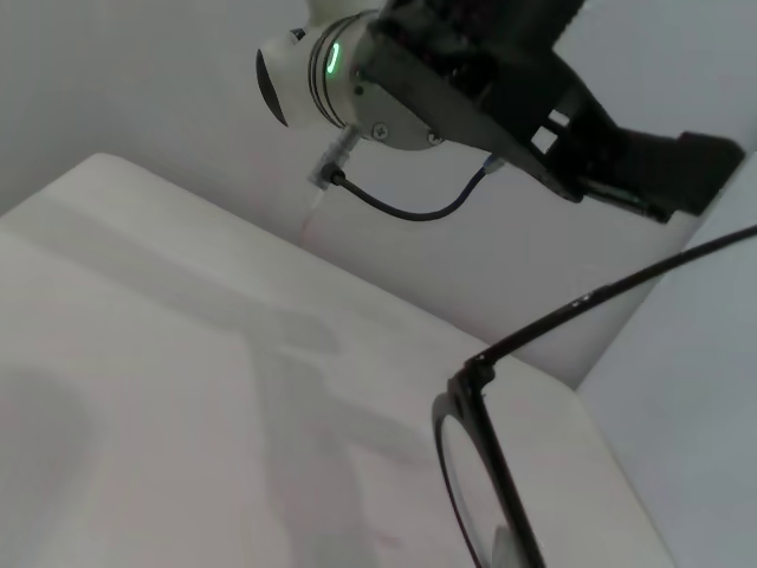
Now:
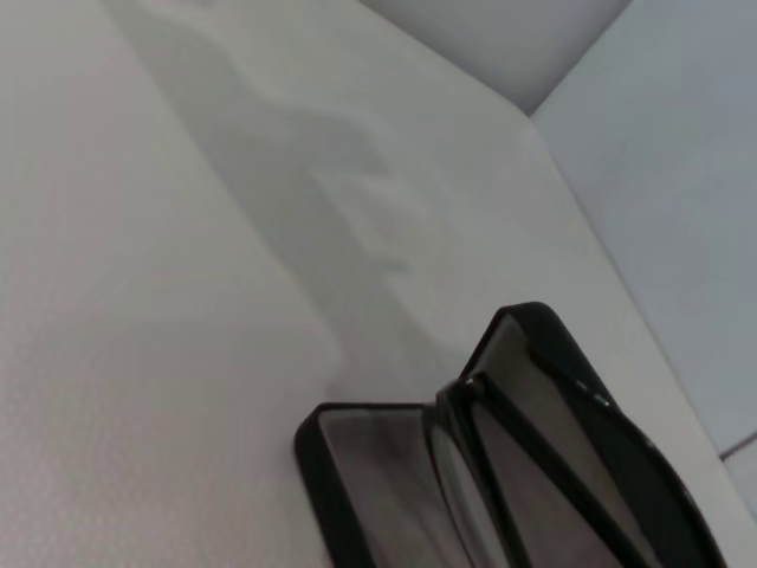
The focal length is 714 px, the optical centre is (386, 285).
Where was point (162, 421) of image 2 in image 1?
out of view
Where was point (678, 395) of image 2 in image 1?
out of view
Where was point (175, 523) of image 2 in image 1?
out of view
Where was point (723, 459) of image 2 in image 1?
out of view
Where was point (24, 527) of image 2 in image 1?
out of view
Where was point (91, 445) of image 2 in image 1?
out of view
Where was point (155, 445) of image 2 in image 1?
out of view
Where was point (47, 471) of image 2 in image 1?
out of view
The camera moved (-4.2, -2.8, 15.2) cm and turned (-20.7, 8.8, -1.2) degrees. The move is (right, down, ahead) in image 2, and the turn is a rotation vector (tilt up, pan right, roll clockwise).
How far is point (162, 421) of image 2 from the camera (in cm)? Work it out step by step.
In image 1: out of view, so can't triangulate
Estimated depth: about 18.4 cm
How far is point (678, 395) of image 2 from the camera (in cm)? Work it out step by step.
In image 1: out of view, so can't triangulate
Estimated depth: about 40.1 cm
